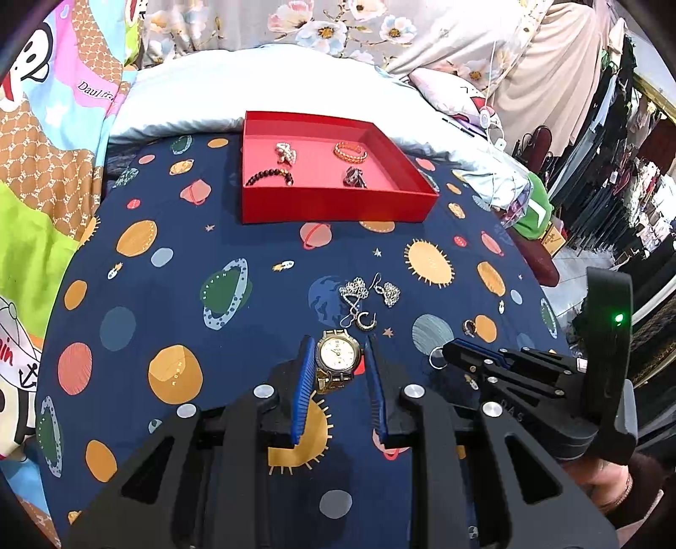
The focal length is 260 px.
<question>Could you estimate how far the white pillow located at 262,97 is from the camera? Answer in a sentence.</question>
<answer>Seen from the camera, the white pillow located at 262,97 lies at a depth of 43.7 centimetres.</answer>
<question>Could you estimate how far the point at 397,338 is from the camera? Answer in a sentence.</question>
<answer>Seen from the camera, the point at 397,338 lies at a depth of 23.0 centimetres.</answer>
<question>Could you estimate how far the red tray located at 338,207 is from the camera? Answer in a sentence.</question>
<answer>Seen from the camera, the red tray located at 338,207 lies at a depth of 28.4 centimetres.</answer>
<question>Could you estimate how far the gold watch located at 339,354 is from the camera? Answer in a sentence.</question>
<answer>Seen from the camera, the gold watch located at 339,354 lies at a depth of 11.4 centimetres.</answer>
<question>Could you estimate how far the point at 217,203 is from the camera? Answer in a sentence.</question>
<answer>Seen from the camera, the point at 217,203 lies at a depth of 27.5 centimetres.</answer>
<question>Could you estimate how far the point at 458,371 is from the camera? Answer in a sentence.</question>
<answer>Seen from the camera, the point at 458,371 lies at a depth of 22.2 centimetres.</answer>
